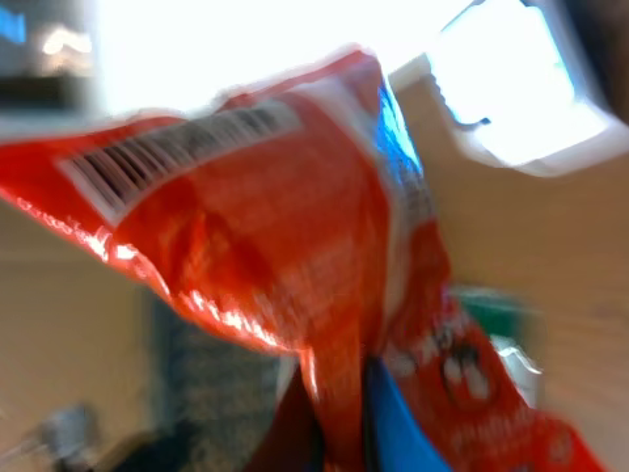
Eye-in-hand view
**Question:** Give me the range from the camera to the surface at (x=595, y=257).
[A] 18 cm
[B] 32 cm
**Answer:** B

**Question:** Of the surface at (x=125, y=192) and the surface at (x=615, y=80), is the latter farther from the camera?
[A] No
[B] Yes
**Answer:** B

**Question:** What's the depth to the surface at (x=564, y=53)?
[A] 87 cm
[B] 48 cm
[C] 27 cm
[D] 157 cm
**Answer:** C

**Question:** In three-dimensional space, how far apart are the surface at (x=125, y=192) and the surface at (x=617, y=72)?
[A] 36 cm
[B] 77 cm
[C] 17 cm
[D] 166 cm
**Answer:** A

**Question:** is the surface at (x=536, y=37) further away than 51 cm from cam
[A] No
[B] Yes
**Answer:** A

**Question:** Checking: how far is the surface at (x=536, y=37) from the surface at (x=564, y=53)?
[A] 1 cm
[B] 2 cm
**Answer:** B

